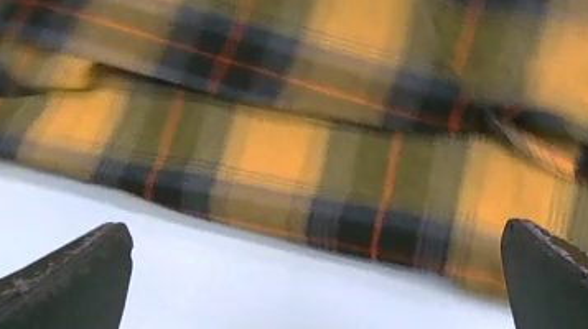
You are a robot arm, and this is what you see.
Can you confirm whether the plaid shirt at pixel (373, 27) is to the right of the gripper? Yes
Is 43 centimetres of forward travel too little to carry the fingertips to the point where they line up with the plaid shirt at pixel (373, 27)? No
